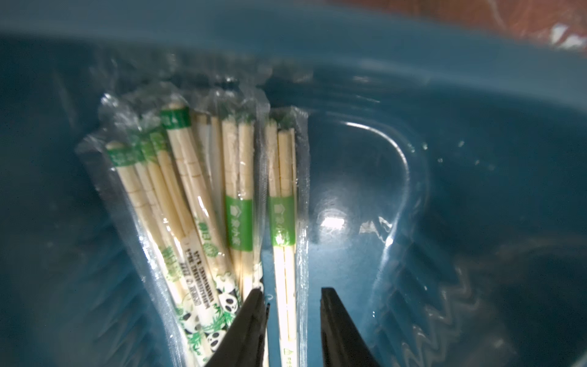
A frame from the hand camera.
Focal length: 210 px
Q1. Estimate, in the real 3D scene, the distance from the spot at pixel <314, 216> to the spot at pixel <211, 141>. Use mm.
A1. 58 mm or so.

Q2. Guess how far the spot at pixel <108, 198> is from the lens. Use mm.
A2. 93 mm.

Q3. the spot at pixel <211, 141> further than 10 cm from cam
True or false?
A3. False.

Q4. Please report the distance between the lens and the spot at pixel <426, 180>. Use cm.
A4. Approximately 9.9 cm.

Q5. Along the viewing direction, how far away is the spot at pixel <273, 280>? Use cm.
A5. 11.7 cm or so.

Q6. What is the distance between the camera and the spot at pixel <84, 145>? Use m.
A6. Looks like 0.082 m.

